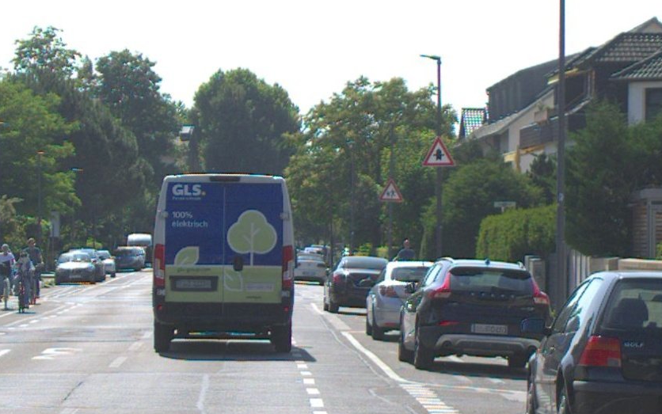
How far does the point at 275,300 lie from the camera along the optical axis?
3824 centimetres

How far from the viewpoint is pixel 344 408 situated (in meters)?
25.6

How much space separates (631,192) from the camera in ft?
186

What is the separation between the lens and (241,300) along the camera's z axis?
3829 centimetres

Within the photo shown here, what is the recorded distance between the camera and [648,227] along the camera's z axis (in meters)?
57.0

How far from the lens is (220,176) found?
38392mm
